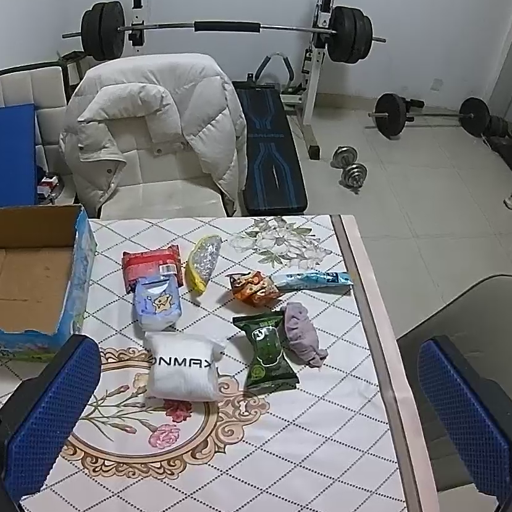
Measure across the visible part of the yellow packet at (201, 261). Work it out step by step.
Actual size ≈ 11.3 cm
Edges: (189, 292), (212, 234)
Size in pixels = sqrt((212 - 189)^2 + (292 - 234)^2) = 62 px
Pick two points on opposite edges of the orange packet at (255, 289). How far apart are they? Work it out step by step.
Actual size ≈ 7.8 cm
Edges: (230, 289), (277, 289)
Size in pixels = 277 - 230 = 47 px
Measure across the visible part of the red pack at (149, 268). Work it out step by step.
Actual size ≈ 11.0 cm
Edges: (122, 273), (182, 264)
Size in pixels = sqrt((182 - 122)^2 + (273 - 264)^2) = 61 px
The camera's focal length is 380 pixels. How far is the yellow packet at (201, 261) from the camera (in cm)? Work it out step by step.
Depth = focal length * actual size / size in pixels = 380 * 11.3 / 62 = 69.3 cm
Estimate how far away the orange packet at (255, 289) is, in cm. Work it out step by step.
Depth = focal length * actual size / size in pixels = 380 * 7.8 / 47 = 63.1 cm
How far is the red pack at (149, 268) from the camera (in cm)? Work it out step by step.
Depth = focal length * actual size / size in pixels = 380 * 11.0 / 61 = 68.5 cm
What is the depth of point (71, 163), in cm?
110.7
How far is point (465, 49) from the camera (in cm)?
225.8
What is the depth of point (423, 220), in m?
1.879
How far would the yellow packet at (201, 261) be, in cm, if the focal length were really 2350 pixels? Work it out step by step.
Depth = focal length * actual size / size in pixels = 2350 * 11.3 / 62 = 428.3 cm
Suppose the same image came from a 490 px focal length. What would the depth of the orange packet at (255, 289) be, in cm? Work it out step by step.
Depth = focal length * actual size / size in pixels = 490 * 7.8 / 47 = 81.3 cm
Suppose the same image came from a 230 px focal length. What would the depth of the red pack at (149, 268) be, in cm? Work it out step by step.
Depth = focal length * actual size / size in pixels = 230 * 11.0 / 61 = 41.5 cm
